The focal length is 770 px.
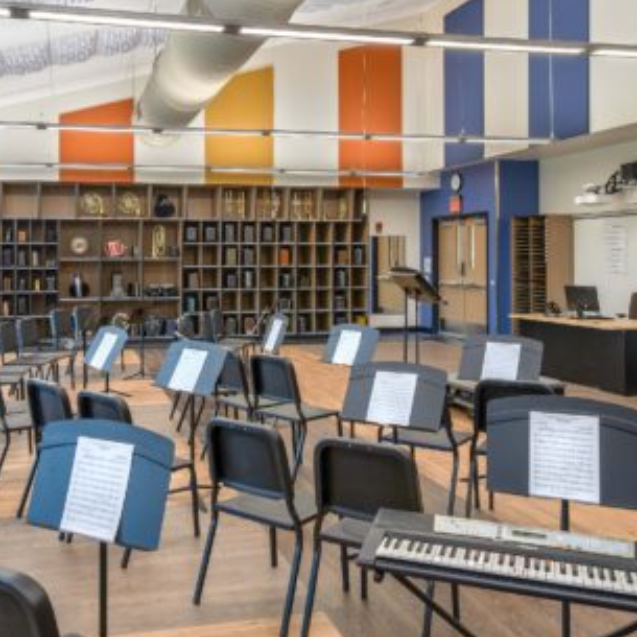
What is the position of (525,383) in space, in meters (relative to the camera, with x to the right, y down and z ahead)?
(1.04, 0.32, 4.15)

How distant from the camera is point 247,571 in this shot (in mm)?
3783

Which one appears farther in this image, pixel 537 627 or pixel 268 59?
pixel 268 59

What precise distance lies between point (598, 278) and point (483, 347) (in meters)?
6.30

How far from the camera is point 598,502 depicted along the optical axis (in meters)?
2.64

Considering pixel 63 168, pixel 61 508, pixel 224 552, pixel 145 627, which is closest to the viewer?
pixel 61 508

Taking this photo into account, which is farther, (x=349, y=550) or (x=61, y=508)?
(x=349, y=550)

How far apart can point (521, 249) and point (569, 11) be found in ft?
11.3

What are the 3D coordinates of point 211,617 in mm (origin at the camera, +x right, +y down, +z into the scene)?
(-453, 1232, 3302)

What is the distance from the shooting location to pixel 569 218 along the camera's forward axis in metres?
11.3

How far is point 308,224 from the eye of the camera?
1307 cm

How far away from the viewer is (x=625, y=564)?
2114 millimetres

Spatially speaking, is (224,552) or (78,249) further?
(78,249)

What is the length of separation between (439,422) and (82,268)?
9471mm

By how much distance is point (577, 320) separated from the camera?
898 centimetres

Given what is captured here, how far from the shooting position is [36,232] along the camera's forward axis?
38.9 ft

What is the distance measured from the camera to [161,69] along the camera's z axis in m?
8.00

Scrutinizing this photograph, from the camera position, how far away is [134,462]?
7.23 feet

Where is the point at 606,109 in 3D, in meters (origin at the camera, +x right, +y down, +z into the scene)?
(3.34, -2.47, 9.29)

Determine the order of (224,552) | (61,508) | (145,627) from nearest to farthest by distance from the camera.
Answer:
1. (61,508)
2. (145,627)
3. (224,552)

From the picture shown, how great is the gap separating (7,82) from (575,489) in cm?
930

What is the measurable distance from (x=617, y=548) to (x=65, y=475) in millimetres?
1540

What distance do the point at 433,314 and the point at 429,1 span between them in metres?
5.30
